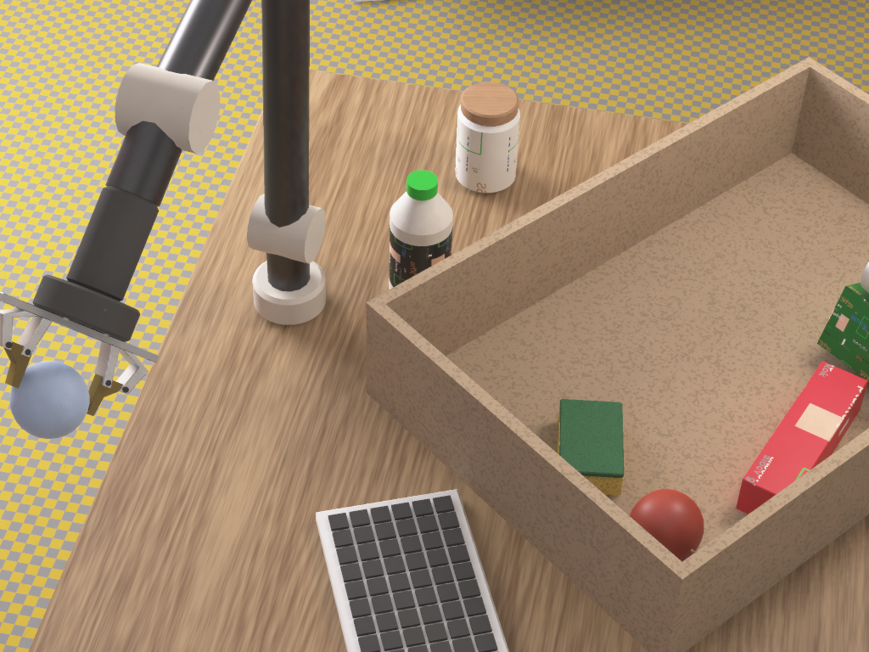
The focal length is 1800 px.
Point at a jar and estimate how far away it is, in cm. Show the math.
Location: (487, 137)
Edge pixels: (485, 193), (490, 82)
Size in pixels = sqrt((490 - 485)^2 + (193 - 82)^2) = 111 px
Actual size: about 11.8 cm
Depth = focal length * actual size / size in pixels = 1800 * 11.8 / 111 = 191.4 cm
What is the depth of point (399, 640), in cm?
149.2
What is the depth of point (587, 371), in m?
1.736
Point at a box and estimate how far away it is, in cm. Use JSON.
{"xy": [804, 435], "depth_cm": 162.8}
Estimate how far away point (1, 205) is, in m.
2.873
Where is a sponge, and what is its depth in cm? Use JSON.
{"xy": [593, 441], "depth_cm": 163.0}
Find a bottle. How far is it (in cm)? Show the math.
Location: (418, 228)
Edge pixels: (389, 229), (451, 229)
Size in pixels = 451 - 389 = 62 px
Actual size: about 6.0 cm
Depth = focal length * actual size / size in pixels = 1800 * 6.0 / 62 = 174.2 cm
